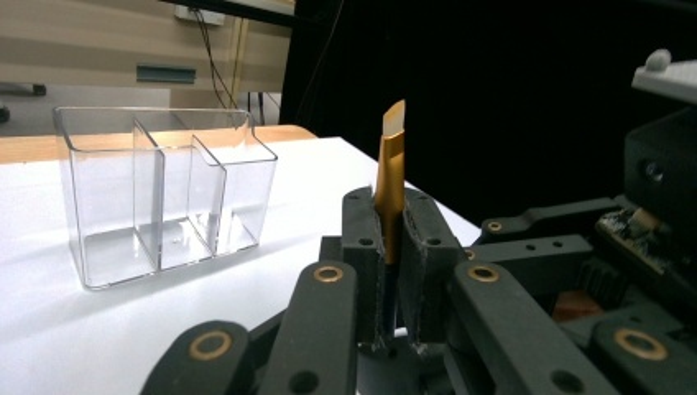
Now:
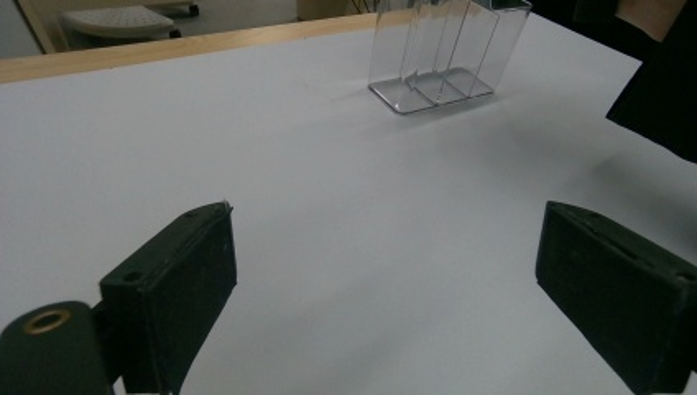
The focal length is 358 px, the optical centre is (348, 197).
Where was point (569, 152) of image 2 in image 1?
hidden
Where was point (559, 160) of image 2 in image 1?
hidden
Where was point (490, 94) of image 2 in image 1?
[251, 248]
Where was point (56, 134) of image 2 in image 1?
out of view
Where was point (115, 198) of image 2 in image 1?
out of view
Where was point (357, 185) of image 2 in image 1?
out of view
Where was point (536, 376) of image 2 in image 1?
out of view
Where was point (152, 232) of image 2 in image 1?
out of view
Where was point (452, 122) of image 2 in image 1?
[172, 298]
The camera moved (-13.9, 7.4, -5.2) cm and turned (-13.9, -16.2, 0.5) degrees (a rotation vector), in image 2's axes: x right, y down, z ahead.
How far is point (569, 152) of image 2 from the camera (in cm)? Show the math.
Same point in image 1: hidden, so can't triangulate
Estimated depth ≈ 30.7 cm
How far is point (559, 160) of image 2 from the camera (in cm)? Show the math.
Same point in image 1: hidden, so can't triangulate
Estimated depth ≈ 29.7 cm
